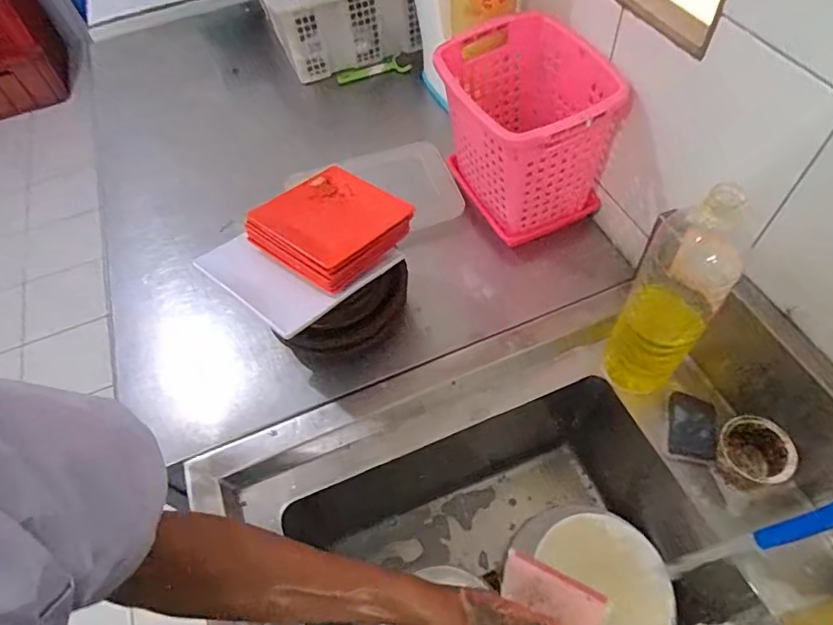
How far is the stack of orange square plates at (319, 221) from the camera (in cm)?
64.5
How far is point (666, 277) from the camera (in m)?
0.527
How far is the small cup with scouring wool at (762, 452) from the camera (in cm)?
60.1
